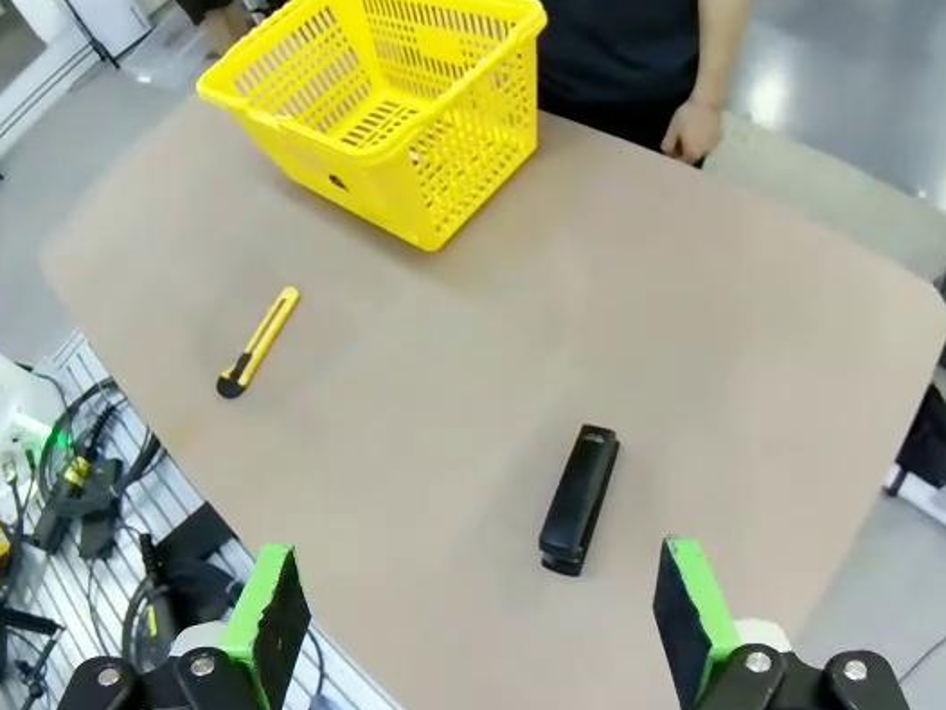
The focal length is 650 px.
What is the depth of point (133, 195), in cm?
93.9
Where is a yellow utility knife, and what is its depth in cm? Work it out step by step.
Pixel: (259, 344)
Endpoints: (222, 397), (299, 292)
Size in pixels = sqrt((299 - 222)^2 + (397 - 292)^2) = 130 px
Physical size ≈ 14.4 cm
Depth = focal length * physical size / size in pixels = 650 * 14.4 / 130 = 72.0 cm
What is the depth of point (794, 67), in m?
1.963
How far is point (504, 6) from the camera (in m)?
0.599
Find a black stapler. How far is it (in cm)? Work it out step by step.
Pixel: (580, 497)
Endpoints: (555, 491), (602, 507)
Size in pixels = sqrt((602 - 555)^2 + (507 - 491)^2) = 50 px
Physical size ≈ 3.8 cm
Depth = focal length * physical size / size in pixels = 650 * 3.8 / 50 = 49.4 cm
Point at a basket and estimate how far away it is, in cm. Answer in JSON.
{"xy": [457, 162], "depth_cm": 62.4}
